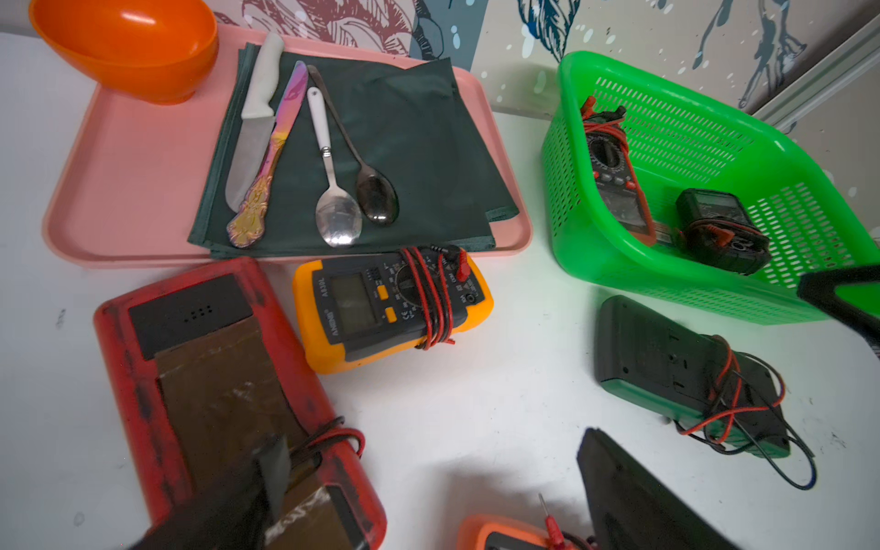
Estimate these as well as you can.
Is the face-down red multimeter at (215, 381) beyond where the jaws end up after a 10 cm advance along their pointing direction? Answer yes or no.
=> no
left or right of the jaws: the face-down red multimeter at (215, 381)
=> left
